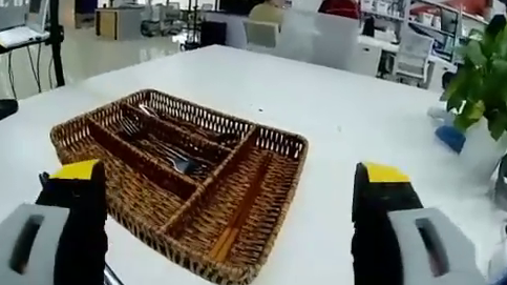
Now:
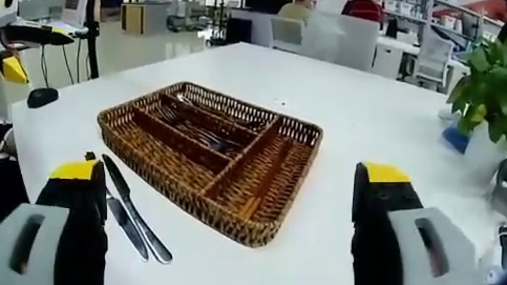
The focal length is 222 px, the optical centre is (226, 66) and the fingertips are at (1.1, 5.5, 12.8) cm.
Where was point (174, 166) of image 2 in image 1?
[135, 190]
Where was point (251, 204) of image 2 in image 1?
[226, 238]
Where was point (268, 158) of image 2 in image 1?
[245, 177]
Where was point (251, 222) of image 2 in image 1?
[225, 267]
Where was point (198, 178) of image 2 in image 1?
[163, 205]
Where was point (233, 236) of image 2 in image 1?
[206, 276]
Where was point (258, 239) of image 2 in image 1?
[238, 281]
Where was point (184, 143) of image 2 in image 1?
[144, 163]
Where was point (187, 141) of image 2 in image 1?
[147, 162]
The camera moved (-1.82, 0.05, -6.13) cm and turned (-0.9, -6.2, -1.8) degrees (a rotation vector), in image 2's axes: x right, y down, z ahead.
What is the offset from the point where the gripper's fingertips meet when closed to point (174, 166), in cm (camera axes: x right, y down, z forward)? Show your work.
Match in image 1: (135, 190)
Lens distortion: too large to triangulate
Estimated depth ≈ 32.4 cm
Right of the camera ≈ -8.2 cm
Down from the camera ≈ 16.1 cm
From the fingertips = (right, down, depth) − fingertips = (-8.2, 16.1, 32.4) − (1.1, 5.5, 12.8) = (-9.3, 10.6, 19.6) cm
Is that point where the fingertips would close? no
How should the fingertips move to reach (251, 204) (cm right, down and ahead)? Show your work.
Match in image 1: (226, 238)
Lens distortion: too large to triangulate
Estimated depth ≈ 26.1 cm
Right of the camera ≈ 3.5 cm
Down from the camera ≈ 19.0 cm
From the fingertips = (right, down, depth) − fingertips = (3.5, 19.0, 26.1) − (1.1, 5.5, 12.8) = (2.4, 13.5, 13.3) cm
Is that point where the fingertips would close? no
